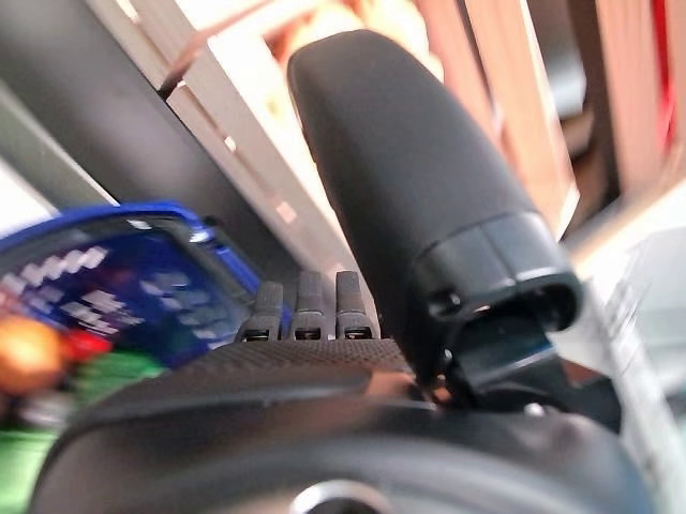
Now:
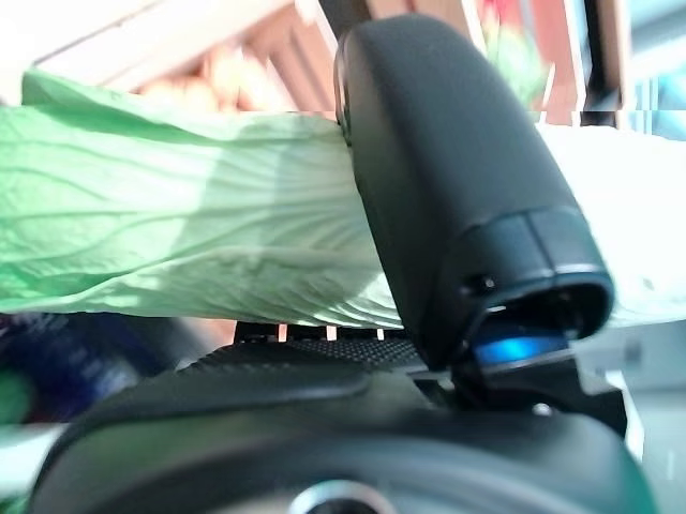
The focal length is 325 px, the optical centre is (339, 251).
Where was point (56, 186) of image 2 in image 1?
out of view
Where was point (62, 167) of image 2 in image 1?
out of view
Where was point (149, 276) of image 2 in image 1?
out of view
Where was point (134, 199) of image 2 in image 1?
out of view
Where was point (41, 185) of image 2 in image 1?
out of view
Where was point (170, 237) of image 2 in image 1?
out of view
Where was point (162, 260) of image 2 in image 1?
out of view
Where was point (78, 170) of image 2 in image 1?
out of view
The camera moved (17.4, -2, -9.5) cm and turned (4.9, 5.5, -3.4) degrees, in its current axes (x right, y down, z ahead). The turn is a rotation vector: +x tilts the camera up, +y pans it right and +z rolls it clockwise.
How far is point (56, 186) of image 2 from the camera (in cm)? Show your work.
In image 1: out of view, so can't triangulate
Depth by eye ≈ 10.0 cm
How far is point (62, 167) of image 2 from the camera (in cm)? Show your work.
In image 1: out of view, so can't triangulate
Depth by eye ≈ 10.0 cm
